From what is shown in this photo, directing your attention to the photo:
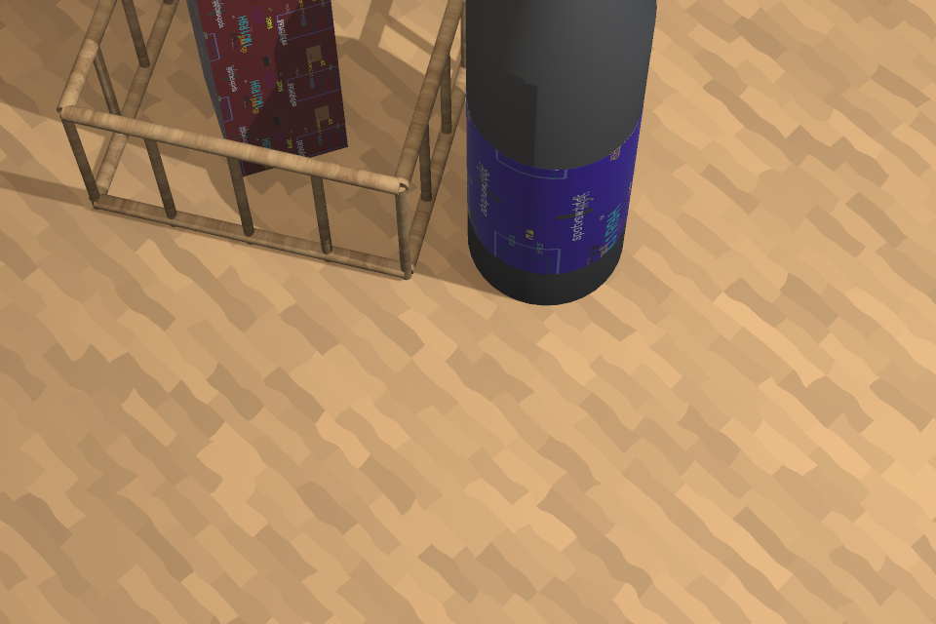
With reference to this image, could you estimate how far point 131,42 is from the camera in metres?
1.195

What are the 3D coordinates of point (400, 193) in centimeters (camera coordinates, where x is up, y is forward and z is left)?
(6.1, 103.6, 3.5)

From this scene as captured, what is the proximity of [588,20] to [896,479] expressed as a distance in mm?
335

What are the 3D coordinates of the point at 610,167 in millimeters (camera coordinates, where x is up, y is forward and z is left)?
(71, 998, -70)

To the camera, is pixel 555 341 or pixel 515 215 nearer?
pixel 515 215

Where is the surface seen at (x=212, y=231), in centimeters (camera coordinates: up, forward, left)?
(4.5, 113.3, 14.3)

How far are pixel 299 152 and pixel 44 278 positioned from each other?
0.524ft

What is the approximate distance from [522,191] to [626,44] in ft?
0.403

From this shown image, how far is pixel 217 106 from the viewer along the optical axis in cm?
111.1

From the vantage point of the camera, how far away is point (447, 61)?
1086 millimetres

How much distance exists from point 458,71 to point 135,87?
18.7 cm

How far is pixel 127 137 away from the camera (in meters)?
1.160

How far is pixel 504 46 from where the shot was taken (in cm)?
90.9

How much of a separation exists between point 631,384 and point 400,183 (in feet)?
0.577

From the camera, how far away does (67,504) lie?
1073mm

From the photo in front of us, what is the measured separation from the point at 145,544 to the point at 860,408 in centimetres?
38.9

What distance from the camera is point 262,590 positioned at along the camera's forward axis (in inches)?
41.46

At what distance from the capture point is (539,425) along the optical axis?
1.091 metres

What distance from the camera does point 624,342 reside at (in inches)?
43.77

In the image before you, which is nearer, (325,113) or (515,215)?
(515,215)
